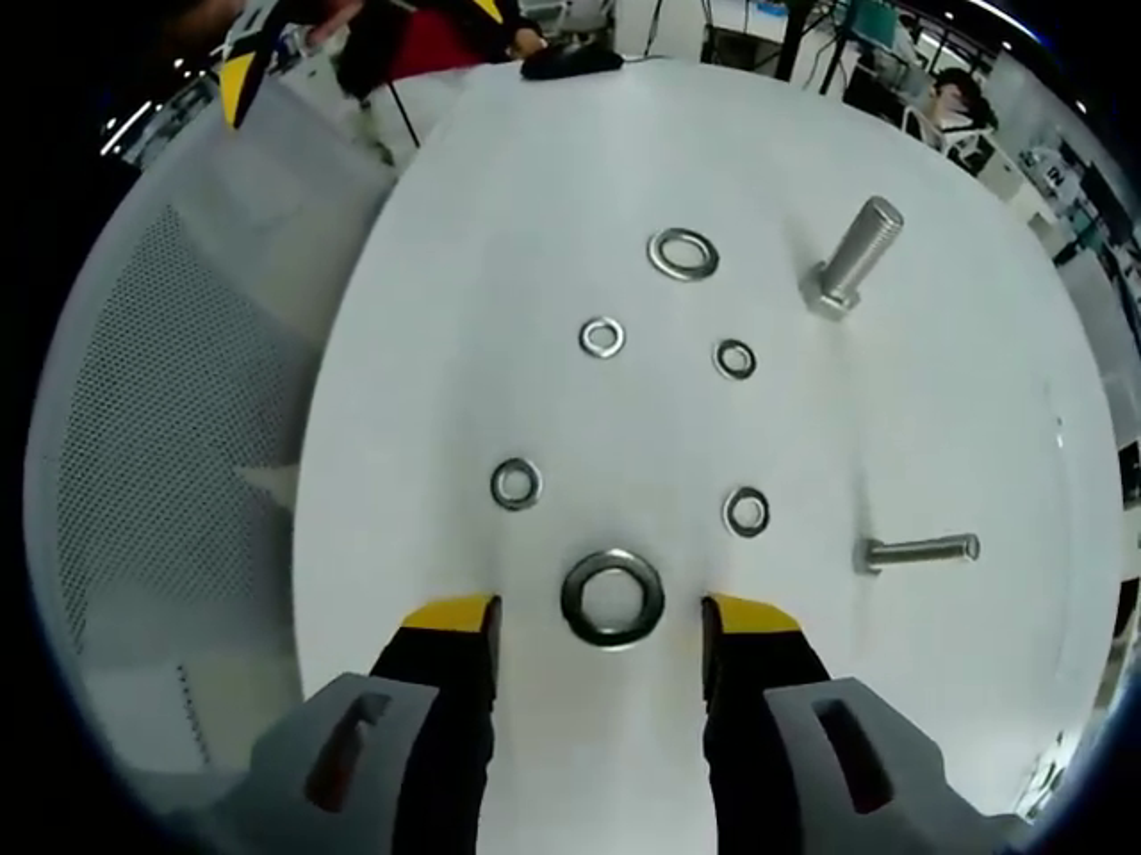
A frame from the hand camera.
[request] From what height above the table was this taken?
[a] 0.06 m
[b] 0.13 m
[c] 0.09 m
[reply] b
